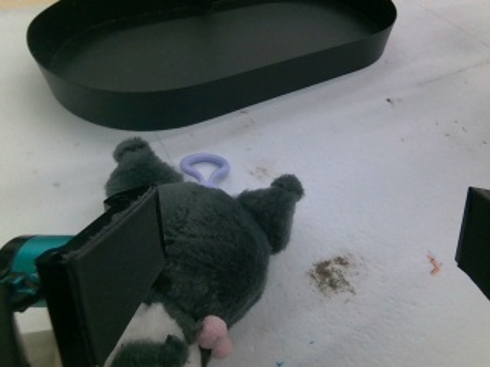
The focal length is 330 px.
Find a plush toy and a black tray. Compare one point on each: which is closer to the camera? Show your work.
Plush toy: pixel (225, 231), depth ≈ 11.8 cm
Black tray: pixel (153, 64), depth ≈ 25.7 cm
Depths: 11.8 < 25.7
Answer: plush toy
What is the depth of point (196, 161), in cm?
20.2
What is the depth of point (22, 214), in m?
0.17
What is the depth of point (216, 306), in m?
0.11
